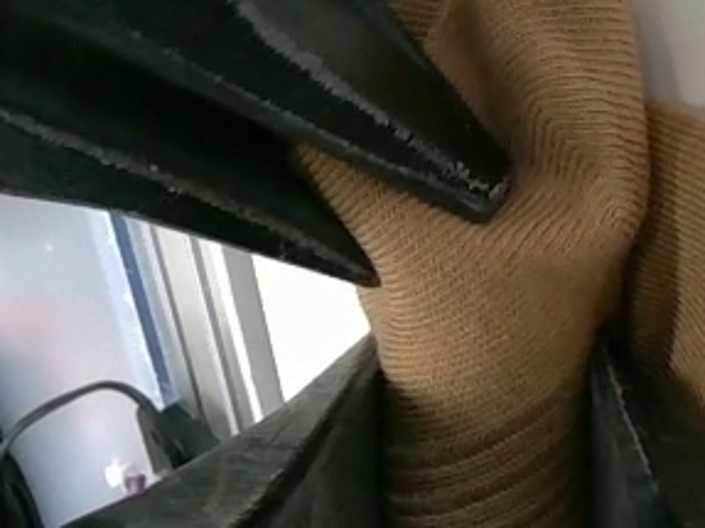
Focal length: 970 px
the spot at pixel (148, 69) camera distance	9.2 centimetres
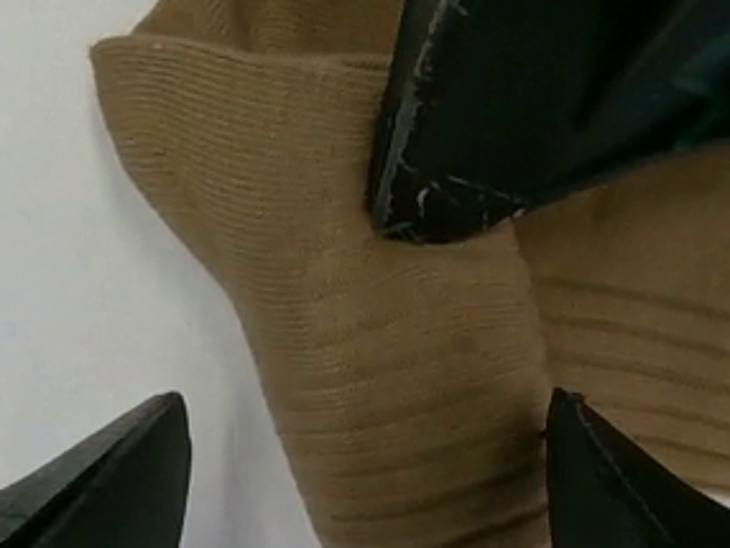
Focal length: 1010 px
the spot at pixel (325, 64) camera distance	14.2 centimetres
